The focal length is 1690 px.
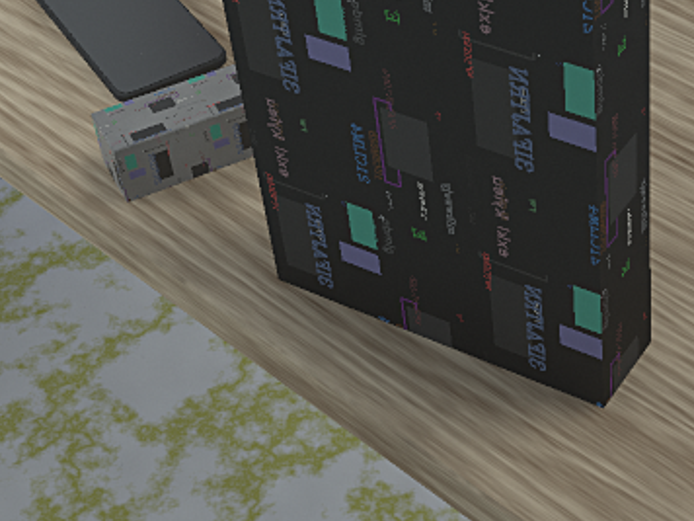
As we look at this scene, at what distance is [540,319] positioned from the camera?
83.2 cm

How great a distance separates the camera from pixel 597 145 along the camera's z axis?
2.406ft

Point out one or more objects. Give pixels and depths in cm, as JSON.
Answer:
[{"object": "box", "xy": [439, 40], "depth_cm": 74.9}, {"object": "phone", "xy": [129, 26], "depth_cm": 113.2}]

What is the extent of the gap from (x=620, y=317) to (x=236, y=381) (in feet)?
4.630

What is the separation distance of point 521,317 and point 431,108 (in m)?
0.124

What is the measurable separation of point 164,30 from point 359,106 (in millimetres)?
346

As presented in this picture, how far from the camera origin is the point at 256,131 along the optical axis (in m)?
0.872

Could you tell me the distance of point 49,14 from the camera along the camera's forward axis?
1.158 metres

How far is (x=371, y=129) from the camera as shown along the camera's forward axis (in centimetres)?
81.7

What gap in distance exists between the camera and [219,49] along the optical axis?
1101 millimetres

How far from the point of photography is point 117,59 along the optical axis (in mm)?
1106

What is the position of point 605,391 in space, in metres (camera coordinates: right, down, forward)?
(0.129, 0.066, 0.841)

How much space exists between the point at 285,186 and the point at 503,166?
151 mm

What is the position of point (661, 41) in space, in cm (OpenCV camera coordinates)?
(20.1, -14.0, 106.8)

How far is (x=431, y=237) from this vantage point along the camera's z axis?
2.761 feet
